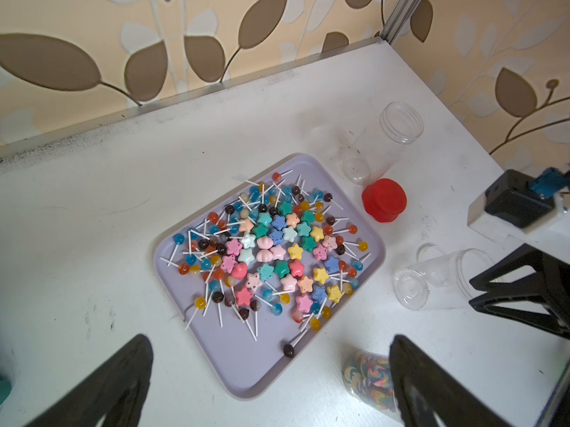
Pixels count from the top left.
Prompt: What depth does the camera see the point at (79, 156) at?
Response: 342 mm

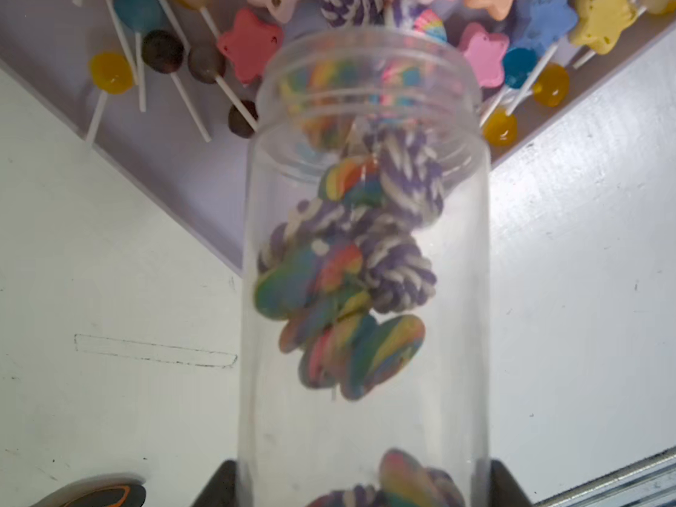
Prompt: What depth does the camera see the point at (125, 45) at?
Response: 163 mm

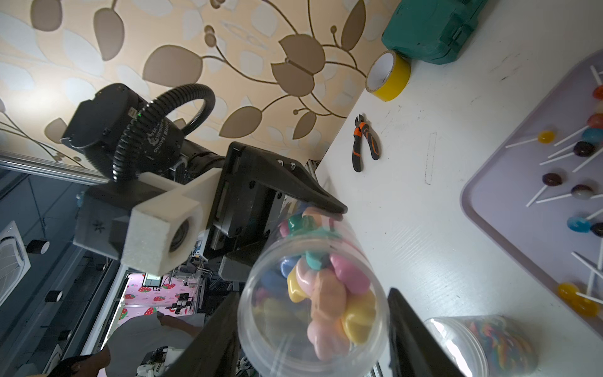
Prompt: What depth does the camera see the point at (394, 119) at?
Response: 454 mm

